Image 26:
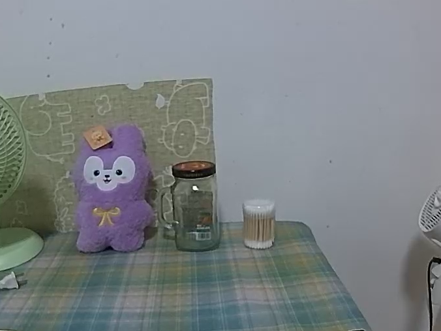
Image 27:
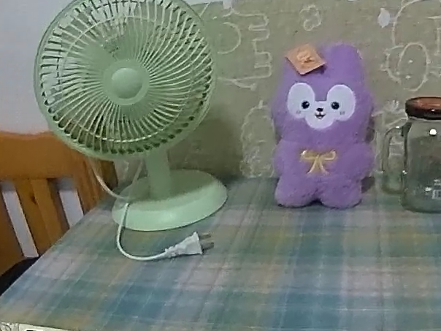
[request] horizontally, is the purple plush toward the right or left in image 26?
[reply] left
